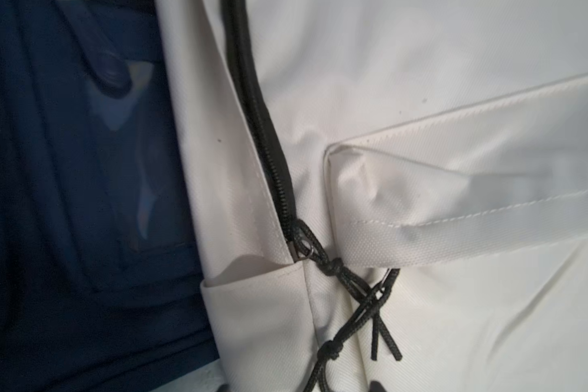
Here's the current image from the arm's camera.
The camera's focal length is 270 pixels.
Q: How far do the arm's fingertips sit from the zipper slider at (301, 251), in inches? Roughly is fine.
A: 2 in
